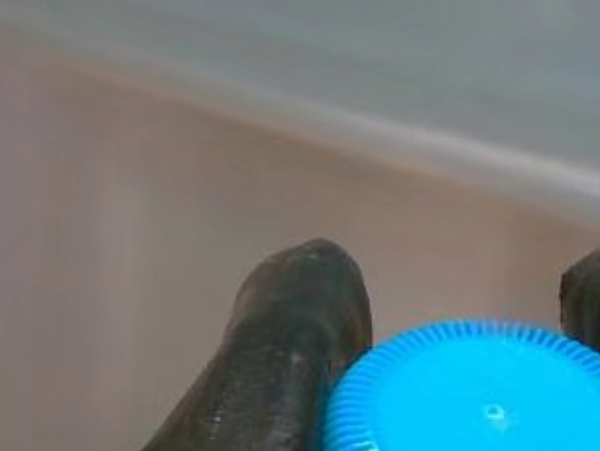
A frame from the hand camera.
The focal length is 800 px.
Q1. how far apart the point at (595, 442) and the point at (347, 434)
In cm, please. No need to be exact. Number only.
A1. 2

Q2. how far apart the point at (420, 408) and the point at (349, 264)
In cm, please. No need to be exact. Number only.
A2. 3

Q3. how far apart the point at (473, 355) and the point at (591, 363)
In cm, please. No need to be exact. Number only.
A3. 1

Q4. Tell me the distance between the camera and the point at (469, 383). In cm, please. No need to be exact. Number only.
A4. 7

